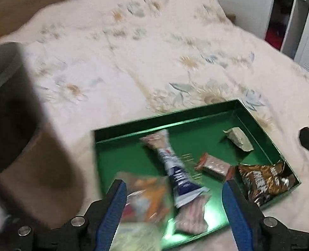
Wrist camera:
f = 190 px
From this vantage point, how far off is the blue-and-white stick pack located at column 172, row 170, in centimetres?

25.4 cm.

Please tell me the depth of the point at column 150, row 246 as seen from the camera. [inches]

6.5 in.

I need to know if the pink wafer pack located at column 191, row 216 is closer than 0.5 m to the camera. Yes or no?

Yes.

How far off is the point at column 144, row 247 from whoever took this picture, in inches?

6.5 in.

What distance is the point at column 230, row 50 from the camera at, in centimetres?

64.3 cm.

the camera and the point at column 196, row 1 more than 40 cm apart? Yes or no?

Yes.

